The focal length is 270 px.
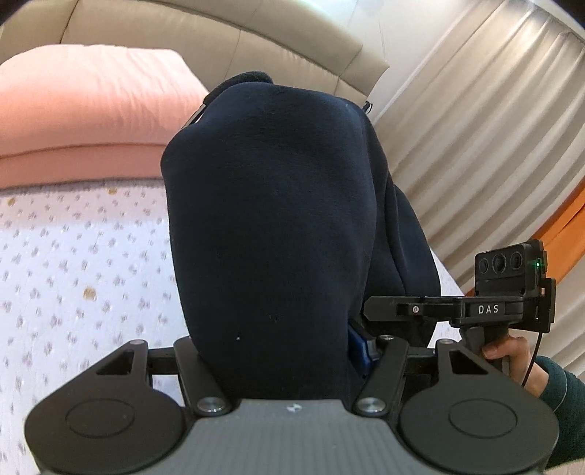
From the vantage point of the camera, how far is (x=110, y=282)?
264mm

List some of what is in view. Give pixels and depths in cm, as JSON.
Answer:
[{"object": "plump salmon-pink pillow", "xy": [84, 106], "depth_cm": 23.5}, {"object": "bed", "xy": [65, 263], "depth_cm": 23.9}, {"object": "navy garment", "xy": [270, 204], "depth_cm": 7.7}]

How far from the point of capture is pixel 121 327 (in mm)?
241

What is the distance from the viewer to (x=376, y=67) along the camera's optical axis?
3.983 ft

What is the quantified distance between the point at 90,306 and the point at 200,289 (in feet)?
0.818

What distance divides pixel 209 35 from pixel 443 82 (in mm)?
1546

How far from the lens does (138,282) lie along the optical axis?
0.284 m

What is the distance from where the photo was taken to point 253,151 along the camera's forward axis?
7.7 centimetres

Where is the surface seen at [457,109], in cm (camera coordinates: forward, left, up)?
(136.0, -104.9, 99.3)

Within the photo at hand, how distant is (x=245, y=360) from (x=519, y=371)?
26.3 cm

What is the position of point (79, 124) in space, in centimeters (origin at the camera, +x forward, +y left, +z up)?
(24.4, 28.6, 18.2)

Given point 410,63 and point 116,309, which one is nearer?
point 116,309

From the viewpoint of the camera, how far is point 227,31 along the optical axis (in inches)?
28.58

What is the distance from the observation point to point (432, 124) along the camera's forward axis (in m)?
1.524

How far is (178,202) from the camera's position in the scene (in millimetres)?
81

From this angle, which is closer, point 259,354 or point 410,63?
point 259,354

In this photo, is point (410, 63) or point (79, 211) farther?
point (410, 63)

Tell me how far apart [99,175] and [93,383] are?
39.0 cm
